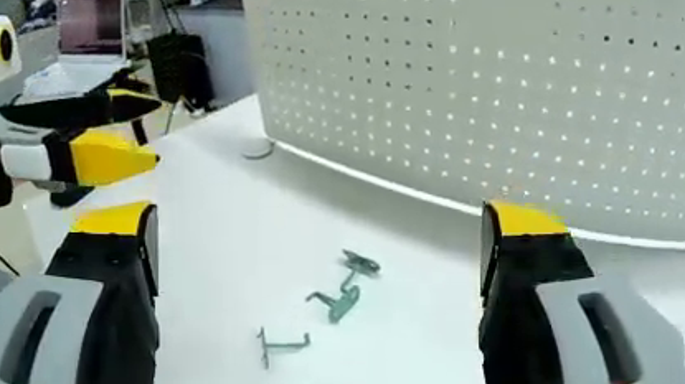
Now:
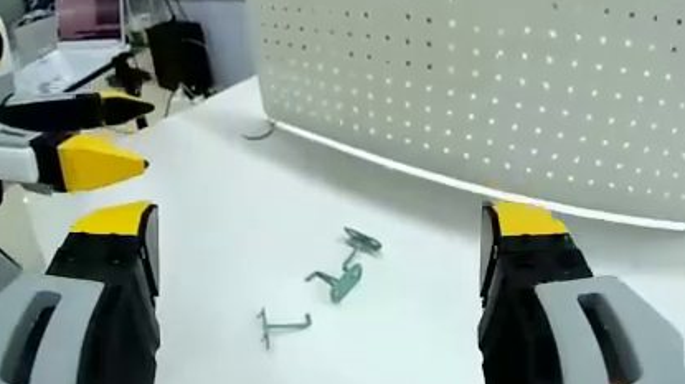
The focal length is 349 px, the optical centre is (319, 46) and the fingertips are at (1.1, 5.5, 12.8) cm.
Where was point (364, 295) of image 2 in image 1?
[362, 315]
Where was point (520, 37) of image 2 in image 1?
[519, 63]
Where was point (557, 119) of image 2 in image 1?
[555, 143]
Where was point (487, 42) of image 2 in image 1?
[487, 66]
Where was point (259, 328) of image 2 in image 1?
[259, 348]
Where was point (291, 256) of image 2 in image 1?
[289, 277]
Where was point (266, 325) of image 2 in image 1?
[265, 344]
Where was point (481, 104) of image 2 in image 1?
[479, 129]
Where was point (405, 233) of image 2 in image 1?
[403, 255]
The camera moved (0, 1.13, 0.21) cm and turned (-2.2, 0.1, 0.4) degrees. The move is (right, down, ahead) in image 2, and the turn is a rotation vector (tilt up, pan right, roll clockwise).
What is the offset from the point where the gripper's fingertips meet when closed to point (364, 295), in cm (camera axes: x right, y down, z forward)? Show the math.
In image 1: (362, 315)
Lens distortion: too large to triangulate
Depth by eye ~ 25.4 cm
Right of the camera ~ 4.0 cm
Down from the camera ~ 22.4 cm
Offset = (right, down, depth) - fingertips = (4.0, 22.4, 25.4) - (1.1, 5.5, 12.8) = (2.9, 16.9, 12.6) cm
Would closing now pinch that exact spot? no
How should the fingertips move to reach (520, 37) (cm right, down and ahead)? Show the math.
In image 1: (519, 63)
Lens distortion: too large to triangulate
Depth by eye ~ 28.7 cm
Right of the camera ~ 18.7 cm
Down from the camera ~ -0.9 cm
Offset = (right, down, depth) - fingertips = (18.7, -0.9, 28.7) - (1.1, 5.5, 12.8) = (17.6, -6.4, 15.9) cm
Would closing now pinch that exact spot? no
